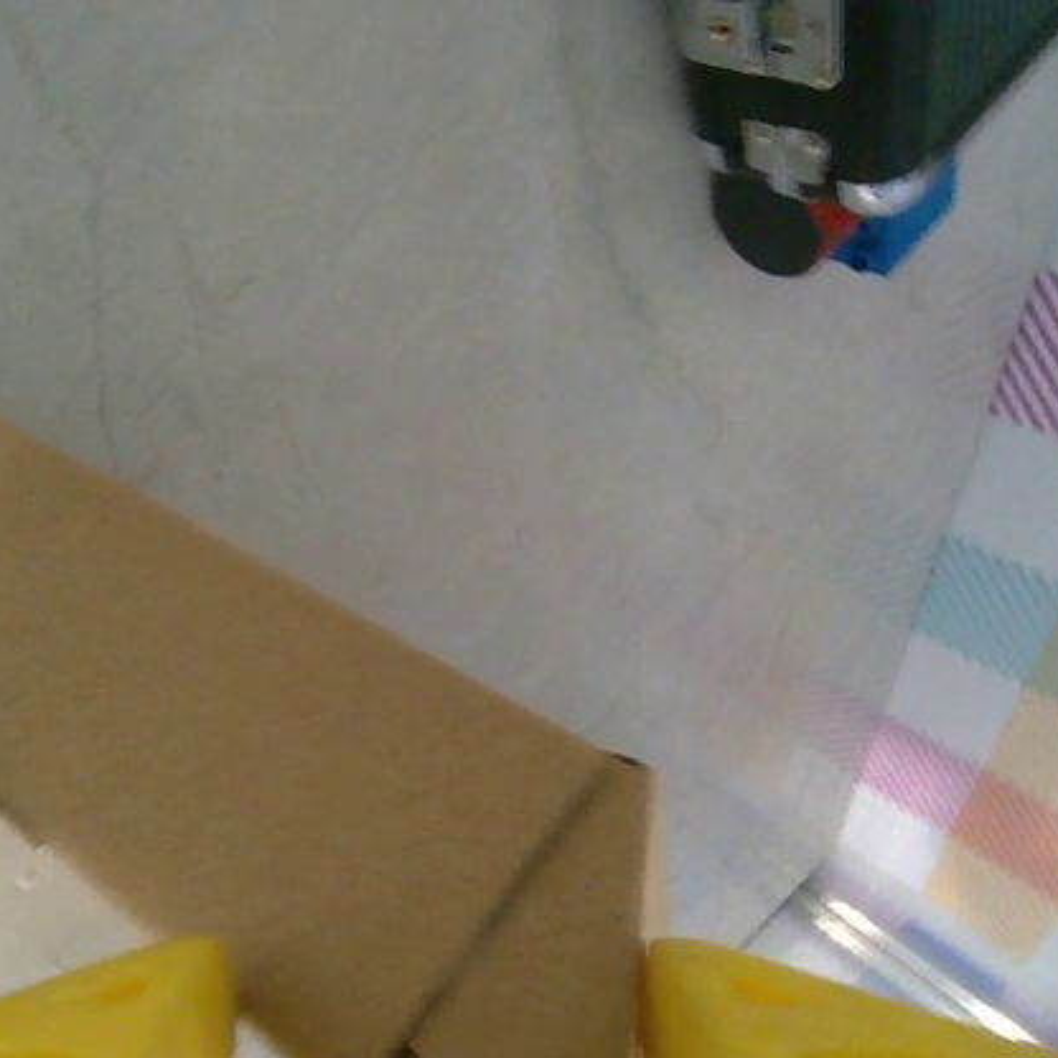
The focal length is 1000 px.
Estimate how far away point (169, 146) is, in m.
0.18
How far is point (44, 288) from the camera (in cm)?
17.6
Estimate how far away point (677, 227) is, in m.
0.29
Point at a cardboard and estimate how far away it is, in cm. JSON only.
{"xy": [410, 858], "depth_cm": 9.8}
